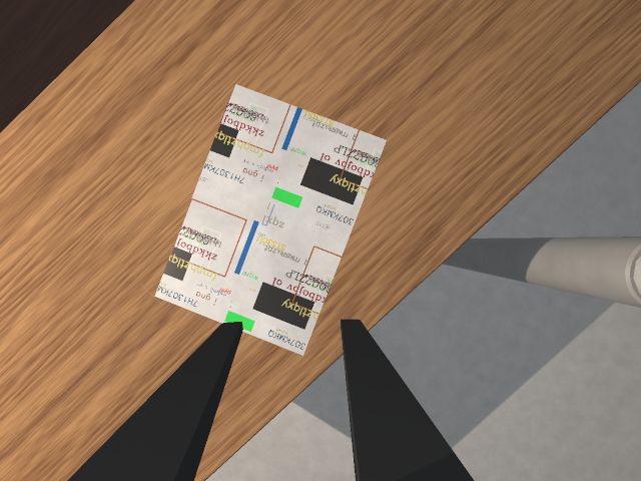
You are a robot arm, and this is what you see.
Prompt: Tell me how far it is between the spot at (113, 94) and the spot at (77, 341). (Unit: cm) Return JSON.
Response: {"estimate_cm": 33.0}

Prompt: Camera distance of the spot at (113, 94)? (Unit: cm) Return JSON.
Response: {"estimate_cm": 42.2}

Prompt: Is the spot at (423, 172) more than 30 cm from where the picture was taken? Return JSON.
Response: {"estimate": true}

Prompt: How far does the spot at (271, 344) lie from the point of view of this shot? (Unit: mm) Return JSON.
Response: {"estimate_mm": 415}

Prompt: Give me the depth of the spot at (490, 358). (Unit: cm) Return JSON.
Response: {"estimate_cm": 131.8}

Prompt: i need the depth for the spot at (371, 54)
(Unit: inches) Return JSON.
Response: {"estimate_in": 16.1}

